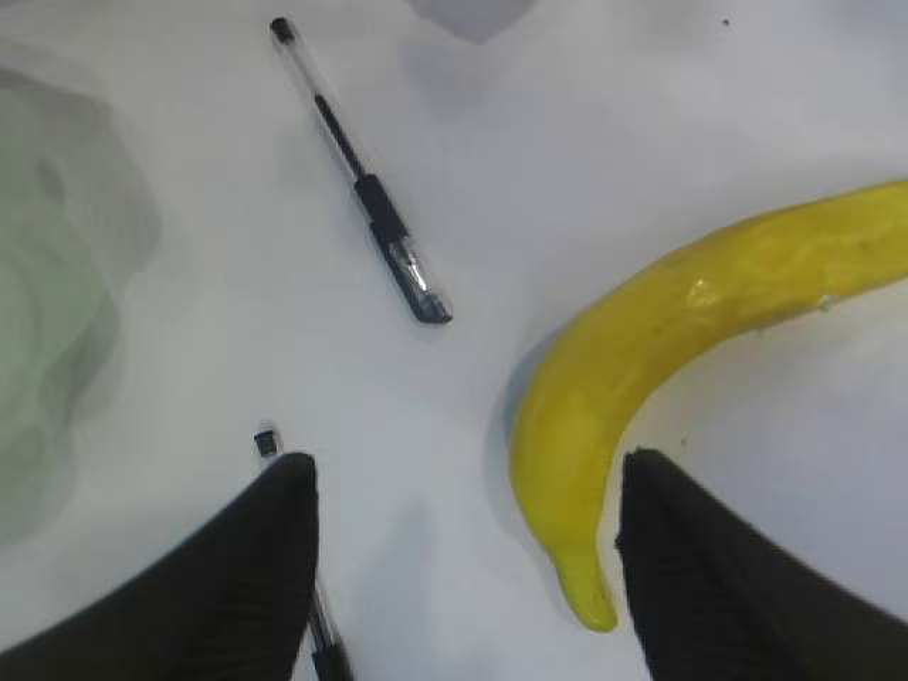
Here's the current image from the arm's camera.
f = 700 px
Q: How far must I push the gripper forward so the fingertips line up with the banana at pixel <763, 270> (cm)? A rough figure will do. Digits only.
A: 11
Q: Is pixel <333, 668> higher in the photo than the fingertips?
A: no
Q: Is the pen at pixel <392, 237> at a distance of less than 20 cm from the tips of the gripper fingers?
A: yes
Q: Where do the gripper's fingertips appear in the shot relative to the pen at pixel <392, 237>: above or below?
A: below
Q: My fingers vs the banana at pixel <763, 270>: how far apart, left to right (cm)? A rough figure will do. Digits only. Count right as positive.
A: 9
